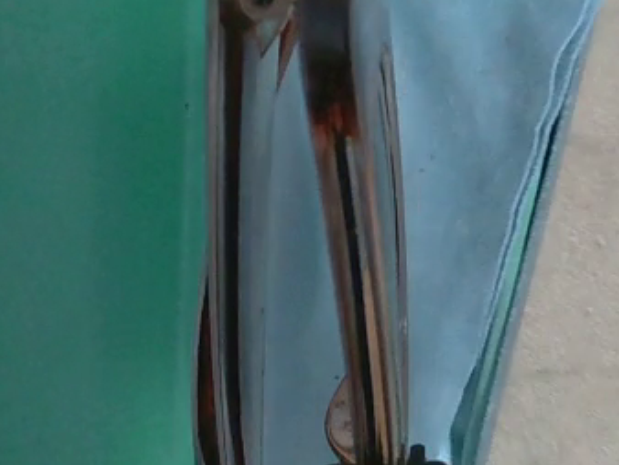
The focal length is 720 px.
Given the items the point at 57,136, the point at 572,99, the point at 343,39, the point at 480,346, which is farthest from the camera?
the point at 480,346

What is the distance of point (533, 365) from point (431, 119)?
0.187 ft

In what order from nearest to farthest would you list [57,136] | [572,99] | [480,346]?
[57,136] → [572,99] → [480,346]

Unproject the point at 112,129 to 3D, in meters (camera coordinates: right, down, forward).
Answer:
(-0.029, -0.016, 0.111)

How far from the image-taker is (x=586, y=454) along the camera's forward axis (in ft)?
0.486

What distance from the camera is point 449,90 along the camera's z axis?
128 mm

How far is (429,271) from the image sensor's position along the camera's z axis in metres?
0.142

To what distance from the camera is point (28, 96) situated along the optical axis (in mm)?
93

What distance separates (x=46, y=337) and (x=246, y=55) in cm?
5.5

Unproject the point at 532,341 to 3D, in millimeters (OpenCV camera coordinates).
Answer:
(46, 23, 145)

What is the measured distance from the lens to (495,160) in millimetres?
127

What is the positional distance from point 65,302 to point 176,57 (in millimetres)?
46

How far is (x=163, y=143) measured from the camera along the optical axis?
127mm

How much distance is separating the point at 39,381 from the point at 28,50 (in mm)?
47

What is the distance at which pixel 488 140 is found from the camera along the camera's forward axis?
127 millimetres

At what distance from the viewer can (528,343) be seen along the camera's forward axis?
14.6 centimetres

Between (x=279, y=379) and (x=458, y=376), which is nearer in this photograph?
(x=279, y=379)

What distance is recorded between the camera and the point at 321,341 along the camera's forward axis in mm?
122

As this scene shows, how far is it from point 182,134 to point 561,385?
92 millimetres

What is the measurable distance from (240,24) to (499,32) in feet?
0.195

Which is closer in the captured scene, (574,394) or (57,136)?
(57,136)

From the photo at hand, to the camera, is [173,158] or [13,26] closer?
[13,26]

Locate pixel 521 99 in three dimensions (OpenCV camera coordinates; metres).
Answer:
(0.036, -0.023, 0.120)
